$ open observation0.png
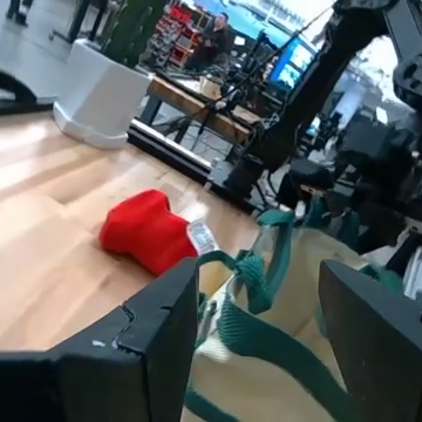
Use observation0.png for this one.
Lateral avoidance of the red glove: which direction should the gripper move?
right
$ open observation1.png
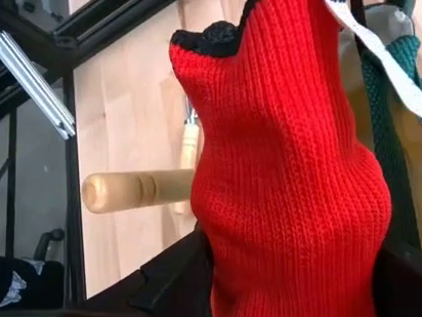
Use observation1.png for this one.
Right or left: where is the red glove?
right
